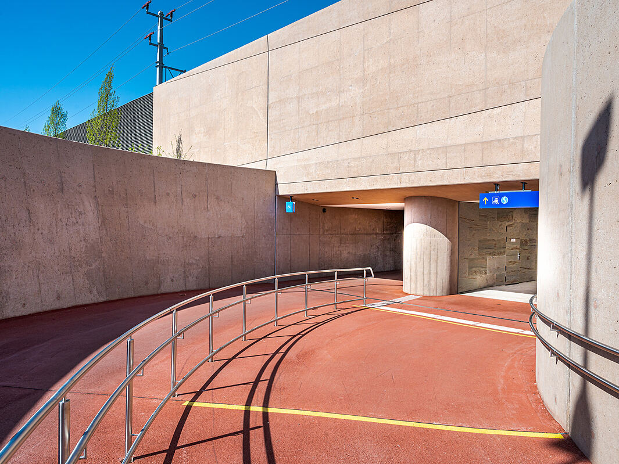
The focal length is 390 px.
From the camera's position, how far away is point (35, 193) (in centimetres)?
918

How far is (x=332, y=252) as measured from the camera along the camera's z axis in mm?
17937

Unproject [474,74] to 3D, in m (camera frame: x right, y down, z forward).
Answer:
(4.33, -4.13, 10.07)

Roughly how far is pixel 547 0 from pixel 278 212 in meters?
10.4

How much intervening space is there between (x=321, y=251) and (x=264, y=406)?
1320cm

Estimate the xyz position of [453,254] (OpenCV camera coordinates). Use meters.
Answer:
(4.58, 0.72, 12.26)

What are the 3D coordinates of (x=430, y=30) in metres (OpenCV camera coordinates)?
(3.42, -5.68, 10.84)

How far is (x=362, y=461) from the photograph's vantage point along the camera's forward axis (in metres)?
3.28

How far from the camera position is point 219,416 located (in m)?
4.02

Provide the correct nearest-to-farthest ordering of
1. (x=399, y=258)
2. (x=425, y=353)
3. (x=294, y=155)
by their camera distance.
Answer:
(x=425, y=353), (x=294, y=155), (x=399, y=258)

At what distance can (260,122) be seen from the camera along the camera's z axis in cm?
1585

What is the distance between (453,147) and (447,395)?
719 cm

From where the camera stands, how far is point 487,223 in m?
14.0

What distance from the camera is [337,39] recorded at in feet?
43.2

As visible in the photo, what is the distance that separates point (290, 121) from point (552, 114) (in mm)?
11370

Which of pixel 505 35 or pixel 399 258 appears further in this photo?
pixel 399 258

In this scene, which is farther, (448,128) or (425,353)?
(448,128)

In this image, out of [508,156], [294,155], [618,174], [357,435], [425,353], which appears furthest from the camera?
[294,155]

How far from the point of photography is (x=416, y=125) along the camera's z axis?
11088 mm

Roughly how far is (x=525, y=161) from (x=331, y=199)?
7547mm

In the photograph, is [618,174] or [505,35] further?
[505,35]

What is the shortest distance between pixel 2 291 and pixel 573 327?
34.4 feet

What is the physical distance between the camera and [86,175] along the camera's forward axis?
10246 millimetres
